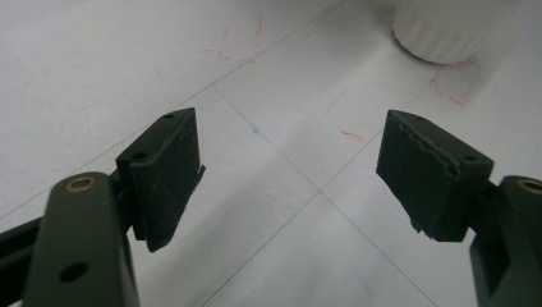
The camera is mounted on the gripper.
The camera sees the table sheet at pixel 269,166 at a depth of 14.9 centimeters.
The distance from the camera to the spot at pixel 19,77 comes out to 16.0 centimeters.
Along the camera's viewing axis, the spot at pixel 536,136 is 17.3 centimeters out.
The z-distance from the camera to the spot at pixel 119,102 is 15.9 centimeters.
